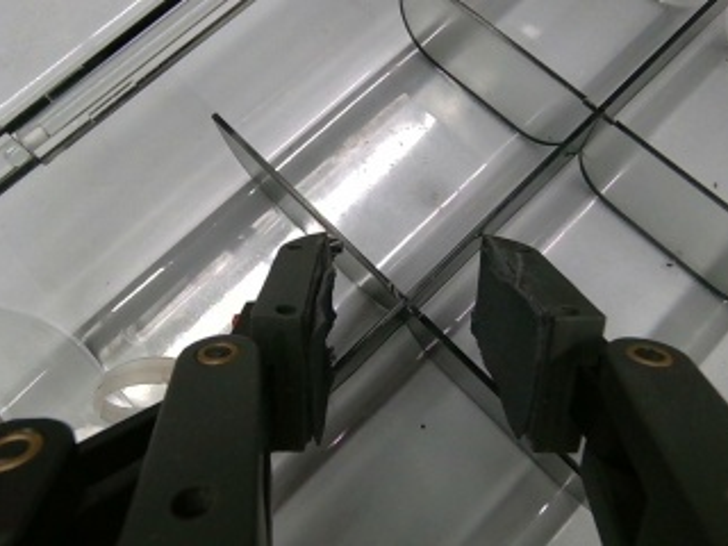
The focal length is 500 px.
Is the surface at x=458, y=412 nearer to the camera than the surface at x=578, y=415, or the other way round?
the surface at x=578, y=415
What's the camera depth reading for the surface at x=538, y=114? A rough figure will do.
12 centimeters
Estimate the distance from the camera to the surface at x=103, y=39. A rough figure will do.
15 centimeters
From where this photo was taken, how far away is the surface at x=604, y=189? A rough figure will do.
12 centimeters
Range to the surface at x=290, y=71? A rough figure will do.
14 centimeters
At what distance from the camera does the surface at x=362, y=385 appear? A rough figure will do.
12 centimeters
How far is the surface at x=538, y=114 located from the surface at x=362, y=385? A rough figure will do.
8 centimeters
